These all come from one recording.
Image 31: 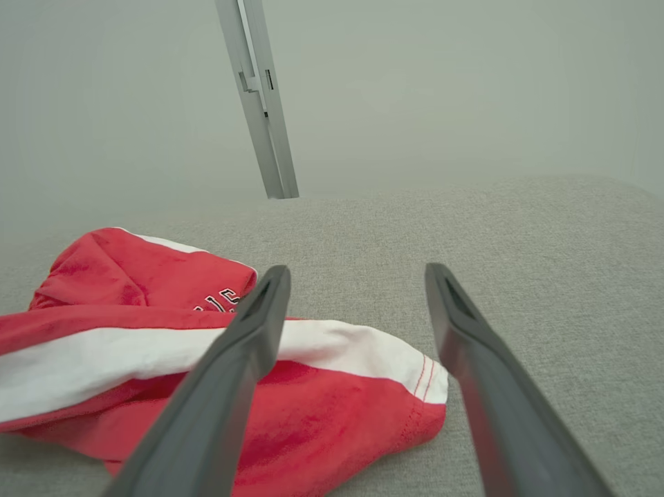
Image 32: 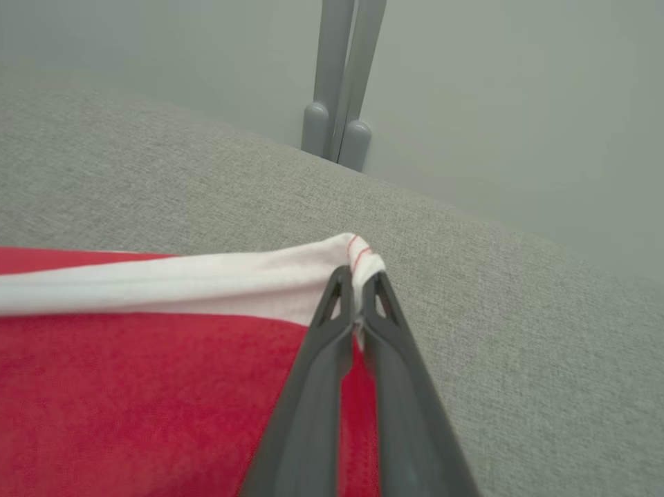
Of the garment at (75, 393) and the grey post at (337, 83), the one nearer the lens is the garment.
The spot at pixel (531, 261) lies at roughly 23 centimeters from the camera.
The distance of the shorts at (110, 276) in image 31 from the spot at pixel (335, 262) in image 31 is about 17 centimeters.
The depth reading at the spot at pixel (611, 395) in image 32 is 17 centimeters.
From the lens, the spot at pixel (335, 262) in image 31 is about 30 centimeters away.
